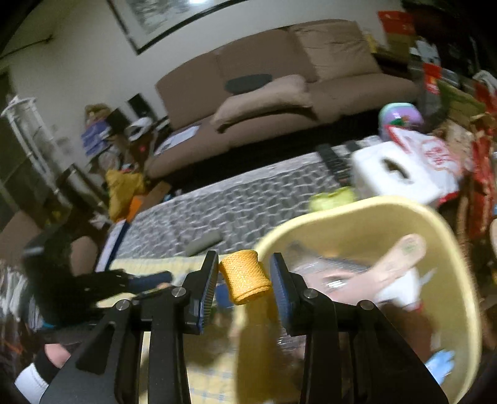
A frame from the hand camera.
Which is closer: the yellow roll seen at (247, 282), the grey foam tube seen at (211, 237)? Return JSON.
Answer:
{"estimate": "yellow roll"}
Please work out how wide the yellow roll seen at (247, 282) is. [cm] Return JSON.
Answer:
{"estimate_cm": 2.4}
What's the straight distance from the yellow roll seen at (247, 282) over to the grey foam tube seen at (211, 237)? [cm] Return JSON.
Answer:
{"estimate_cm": 32.2}
